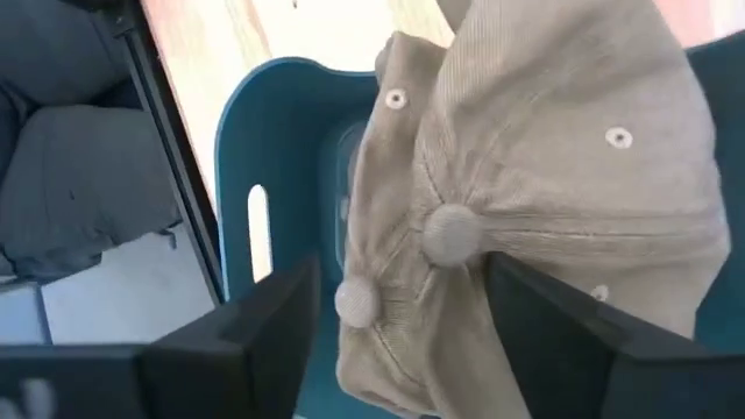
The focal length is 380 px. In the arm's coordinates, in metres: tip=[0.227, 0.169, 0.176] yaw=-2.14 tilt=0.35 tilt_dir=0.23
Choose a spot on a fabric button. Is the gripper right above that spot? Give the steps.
Fabric button: at (451, 238)
Going straight down, the gripper lands at: (408, 270)
Error right in the picture ≈ 0.012 m
Error up in the picture ≈ 0.010 m
Picture right, in the arm's axes = (cos(yaw), sin(yaw)) = (cos(-2.14), sin(-2.14)) = (-0.539, -0.842)
Picture up, in the arm's axes = (-sin(yaw), cos(yaw)) = (0.842, -0.539)
Move = error right × picture right + error up × picture up = 0.012 × (-0.539, -0.842) + 0.010 × (0.842, -0.539) = (0.002, -0.015) m
Goal = tip + move = (0.227, 0.169) + (0.002, -0.015) = (0.229, 0.154) m
Distance to move = √(0.002² + (-0.015)²) = 0.015 m
Lined up (within 0.02 m)? 0.015 < 0.02, so yes
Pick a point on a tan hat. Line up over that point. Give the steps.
Tan hat: at (537, 157)
Going straight down, the gripper lands at: (408, 270)
Error right in the picture ≈ 0.036 m
Error up in the picture ≈ 0.033 m
Picture right, in the arm's axes = (cos(yaw), sin(yaw)) = (cos(-2.14), sin(-2.14)) = (-0.539, -0.842)
Picture up, in the arm's axes = (-sin(yaw), cos(yaw)) = (0.842, -0.539)
Move = error right × picture right + error up × picture up = 0.036 × (-0.539, -0.842) + 0.033 × (0.842, -0.539) = (0.008, -0.048) m
Goal = tip + move = (0.227, 0.169) + (0.008, -0.048) = (0.235, 0.121) m
Distance to move = √(0.008² + (-0.048)²) = 0.049 m
Lined up already (within 0.02 m)? 0.049 ≥ 0.02, so no
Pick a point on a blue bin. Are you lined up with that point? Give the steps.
Blue bin: at (298, 108)
Going straight down, the gripper lands at: (408, 270)
Error right in the picture ≈ -0.083 m
Error up in the picture ≈ 0.062 m
Picture right, in the arm's axes = (cos(yaw), sin(yaw)) = (cos(-2.14), sin(-2.14)) = (-0.539, -0.842)
Picture up, in the arm's axes = (-sin(yaw), cos(yaw)) = (0.842, -0.539)
Move = error right × picture right + error up × picture up = -0.083 × (-0.539, -0.842) + 0.062 × (0.842, -0.539) = (0.097, 0.036) m
Goal = tip + move = (0.227, 0.169) + (0.097, 0.036) = (0.324, 0.205) m
Distance to move = √(0.097² + 0.036²) = 0.103 m
Lined up (within 0.02 m)? 0.103 ≥ 0.02, so no
